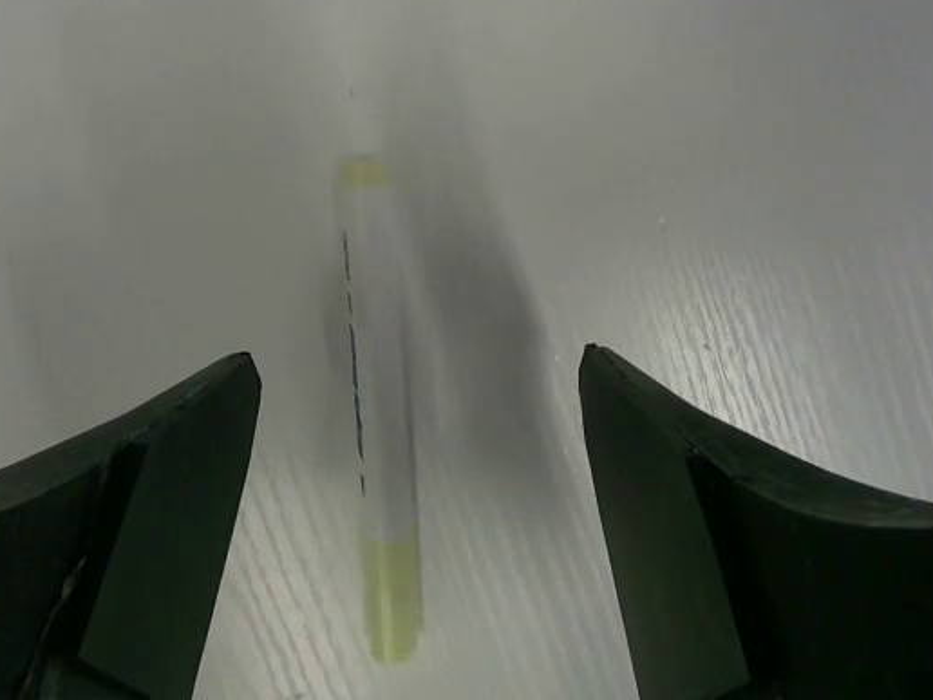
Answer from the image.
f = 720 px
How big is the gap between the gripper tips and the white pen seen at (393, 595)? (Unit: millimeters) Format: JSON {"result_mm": 71}
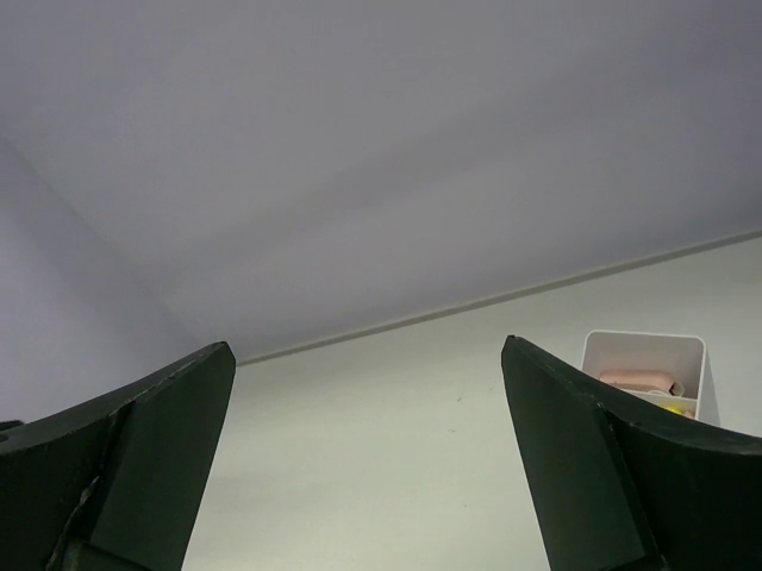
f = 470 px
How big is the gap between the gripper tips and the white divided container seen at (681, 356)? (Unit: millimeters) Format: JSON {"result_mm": 358}
